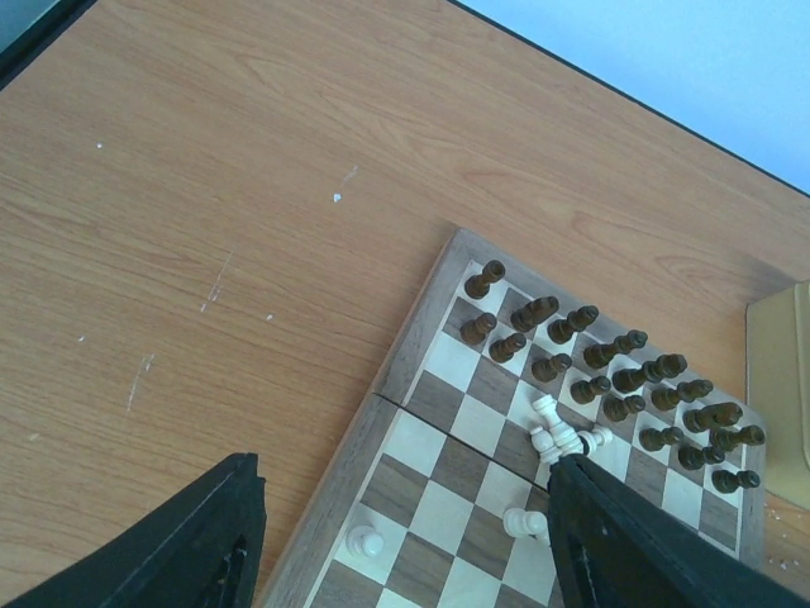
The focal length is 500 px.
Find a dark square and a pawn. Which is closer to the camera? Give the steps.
Dark square: pixel (420, 570), depth: about 26.2 cm
Pawn: pixel (501, 348), depth: about 31.8 cm
Compare the depths: 26.2 < 31.8
Answer: dark square
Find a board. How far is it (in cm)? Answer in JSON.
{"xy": [451, 459], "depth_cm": 29.0}
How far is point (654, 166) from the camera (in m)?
0.504
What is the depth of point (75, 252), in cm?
29.4
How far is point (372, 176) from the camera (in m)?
0.385
